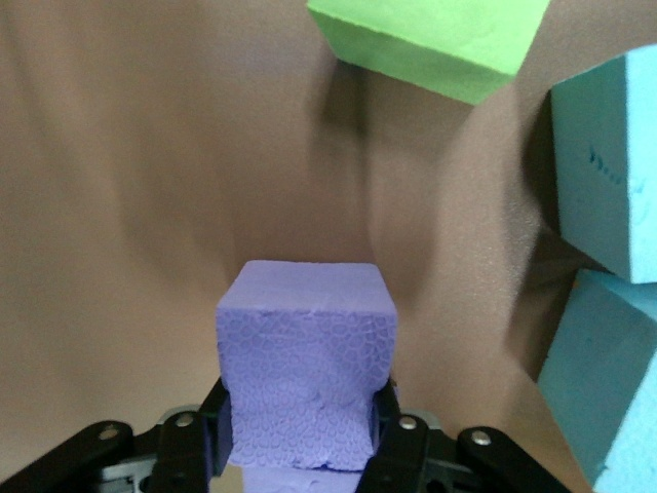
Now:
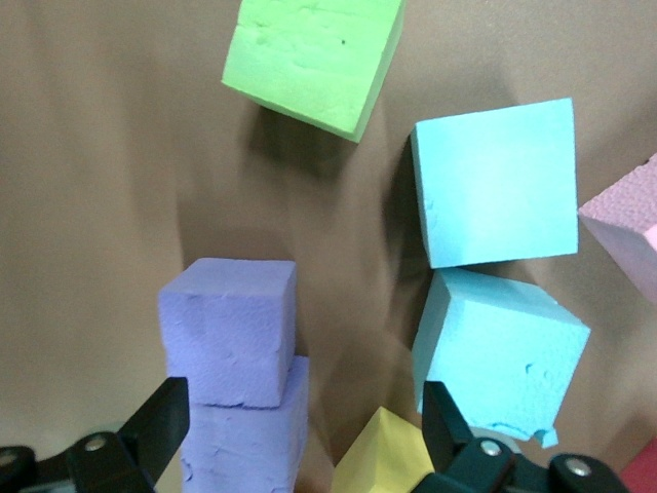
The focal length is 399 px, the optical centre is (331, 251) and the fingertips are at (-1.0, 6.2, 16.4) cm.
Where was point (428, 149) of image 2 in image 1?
[646, 94]
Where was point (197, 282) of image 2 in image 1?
[265, 294]
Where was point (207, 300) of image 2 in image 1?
[289, 318]
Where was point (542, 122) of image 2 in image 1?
out of view
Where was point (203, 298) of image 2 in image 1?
[283, 315]
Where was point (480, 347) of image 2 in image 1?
out of view
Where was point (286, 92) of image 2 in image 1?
[410, 16]
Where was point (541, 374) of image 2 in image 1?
out of view
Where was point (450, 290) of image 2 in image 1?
[652, 317]
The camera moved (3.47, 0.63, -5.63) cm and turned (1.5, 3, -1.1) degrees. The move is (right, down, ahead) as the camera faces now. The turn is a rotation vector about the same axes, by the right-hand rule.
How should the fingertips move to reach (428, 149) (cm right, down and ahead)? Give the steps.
Match in image 1: (646, 94)
Lens distortion: small
With the camera's turn undone = (646, 94) rotated by (-1.5, -3, 1.1) degrees = (613, 117)
Parallax in x = 613 - 428 = 185 px
Pixels from centre = 613 - 331 = 282 px
Depth = (focal length · move right - pixels from centre · move ahead) / parallax = (399 · 3.47 - 282 · (-5.63)) / 185 = (1384.53 - (-1587.66)) / 185 = 2972.19 / 185 = 16.1 cm
Right of the camera = (x - centre x) · depth / focal length = (428 - 331) · 16.1 / 399 = 3.9 cm
Down from the camera = (y - centre y) · depth / focal length = (149 - 251) · 16.1 / 399 = -4.1 cm
From the fingertips = (right, down, depth) - fingertips = (3.9, -4.1, 16.1) - (-1.0, 6.2, 16.4) = (4.9, -10.3, -0.3) cm
Between the fingers? no
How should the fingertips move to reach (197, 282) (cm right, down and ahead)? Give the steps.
Match in image 1: (265, 294)
Lens distortion: small
With the camera's turn undone = (265, 294) rotated by (-1.5, -3, 1.1) degrees = (242, 304)
Parallax in x = 242 - 197 = 45 px
Pixels from centre = 242 - 331 = -89 px
Depth = (focal length · move right - pixels from centre · move ahead) / parallax = (399 · 3.47 - (-89) · (-5.63)) / 45 = (1384.53 - 501.07) / 45 = 883.46 / 45 = 19.6 cm
Right of the camera = (x - centre x) · depth / focal length = (197 - 331) · 19.6 / 399 = -6.6 cm
Down from the camera = (y - centre y) · depth / focal length = (282 - 251) · 19.6 / 399 = 1.5 cm
From the fingertips = (right, down, depth) - fingertips = (-6.6, 1.5, 19.6) - (-1.0, 6.2, 16.4) = (-5.6, -4.7, 3.2) cm
Between the fingers? no
